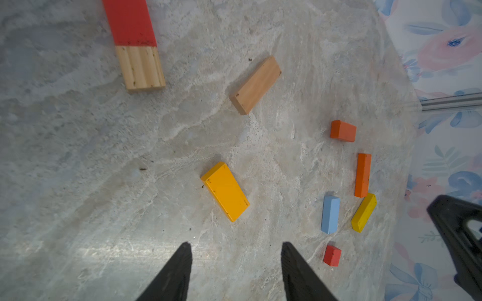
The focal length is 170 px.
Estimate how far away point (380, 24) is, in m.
0.375
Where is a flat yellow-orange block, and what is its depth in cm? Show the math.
Position in the image: (225, 191)
Endpoints: (211, 168), (242, 212)
Apparent size = sqrt((242 - 211)^2 + (212 - 168)^2) = 54 px
True size ≈ 6.2 cm
Distance from the camera = focal length * true size / apparent size = 170 * 6.2 / 54 = 19.5 cm
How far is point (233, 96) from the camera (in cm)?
18.3
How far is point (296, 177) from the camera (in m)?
0.265
